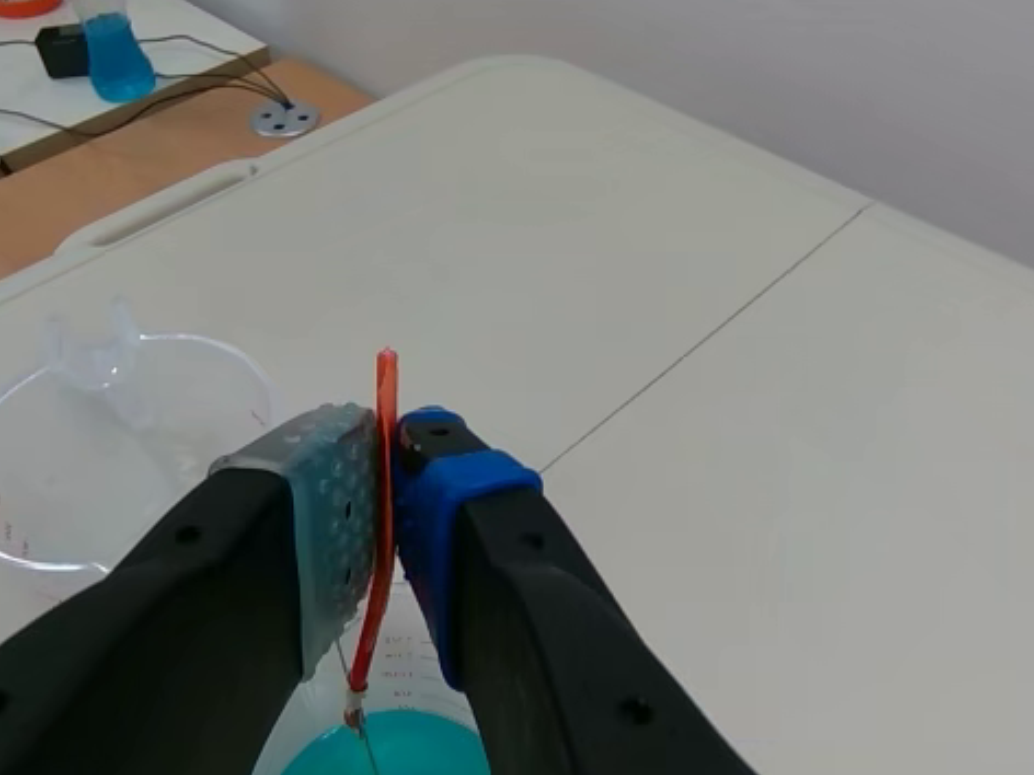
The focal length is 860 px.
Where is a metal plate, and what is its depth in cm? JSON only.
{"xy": [272, 121], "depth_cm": 93.6}
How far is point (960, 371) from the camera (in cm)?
38.6
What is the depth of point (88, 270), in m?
0.431
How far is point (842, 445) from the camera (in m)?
0.361
